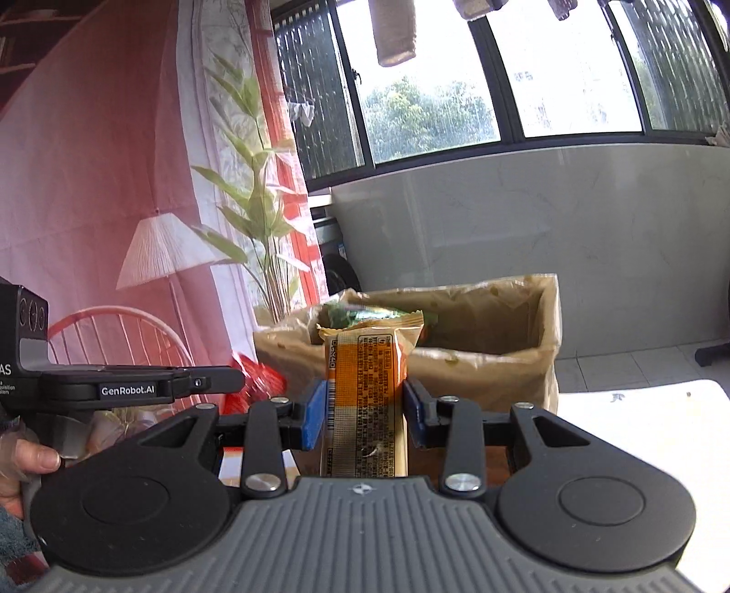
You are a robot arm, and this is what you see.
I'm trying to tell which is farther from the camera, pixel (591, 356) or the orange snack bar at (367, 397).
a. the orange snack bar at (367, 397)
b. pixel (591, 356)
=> b
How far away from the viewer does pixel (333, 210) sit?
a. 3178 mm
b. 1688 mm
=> b
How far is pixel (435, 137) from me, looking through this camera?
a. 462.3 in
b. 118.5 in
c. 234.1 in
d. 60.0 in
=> d
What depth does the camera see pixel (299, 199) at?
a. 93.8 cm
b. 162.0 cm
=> a
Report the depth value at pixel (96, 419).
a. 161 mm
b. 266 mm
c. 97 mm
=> a
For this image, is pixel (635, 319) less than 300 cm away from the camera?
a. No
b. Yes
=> b
